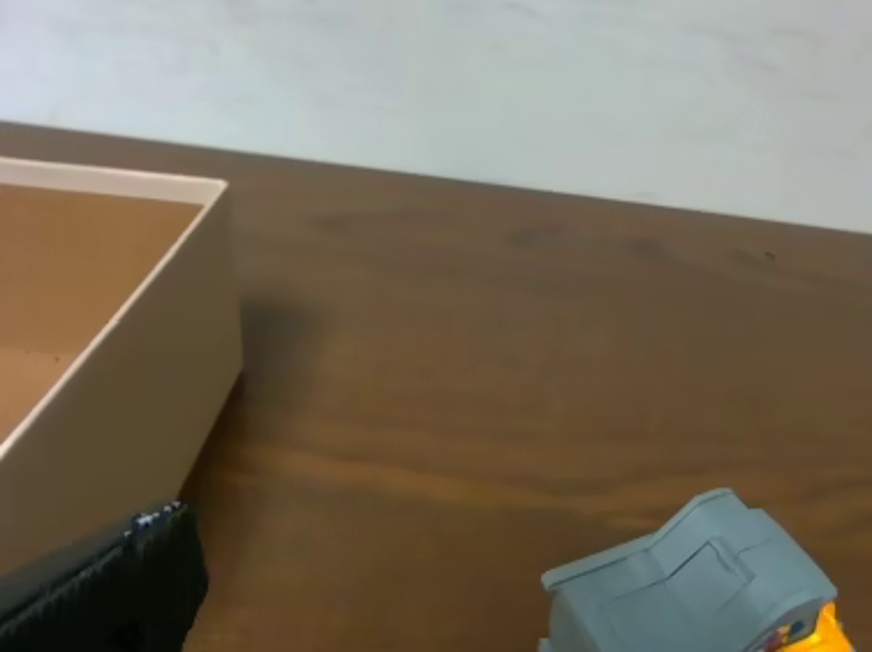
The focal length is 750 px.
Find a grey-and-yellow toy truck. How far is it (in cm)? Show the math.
Position in the image: (704, 609)
Edge pixels: (551, 599), (836, 599)
Size in pixels = 836 - 551 = 285 px
Real size ≈ 8.2 cm
Depth = focal length * real size / size in pixels = 750 * 8.2 / 285 = 21.6 cm
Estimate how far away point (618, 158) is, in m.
0.603
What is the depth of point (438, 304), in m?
0.455
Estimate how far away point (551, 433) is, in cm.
36.9
